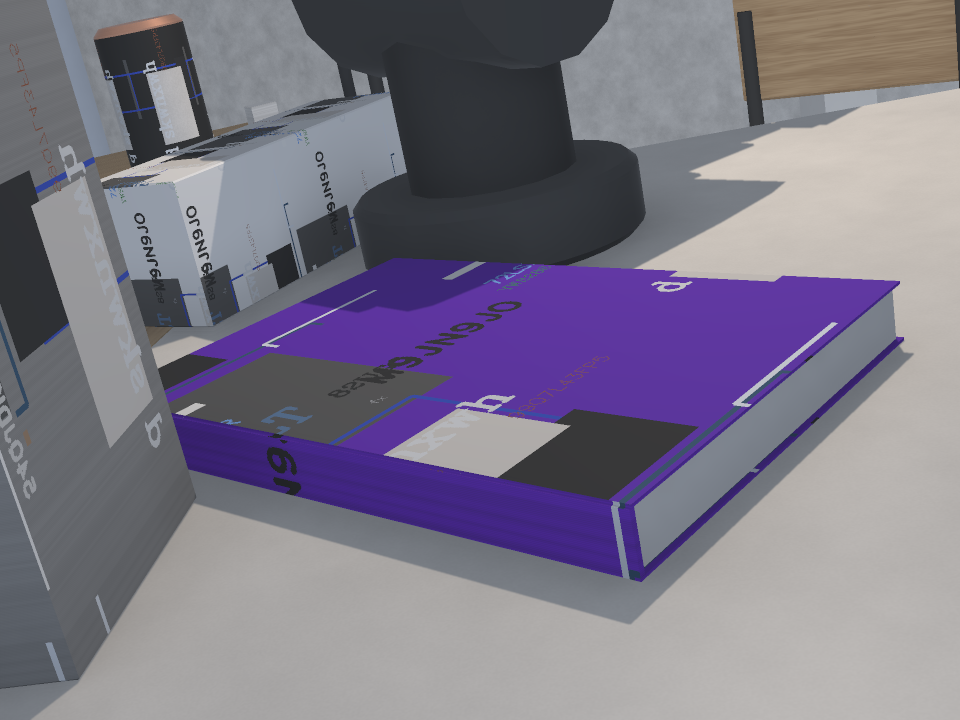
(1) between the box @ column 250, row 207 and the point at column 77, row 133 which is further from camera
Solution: the box @ column 250, row 207
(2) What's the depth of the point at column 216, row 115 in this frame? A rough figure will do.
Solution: about 168 inches
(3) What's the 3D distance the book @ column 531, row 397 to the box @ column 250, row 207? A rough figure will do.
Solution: about 11 inches
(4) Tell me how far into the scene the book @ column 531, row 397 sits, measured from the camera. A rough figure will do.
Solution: about 14 inches
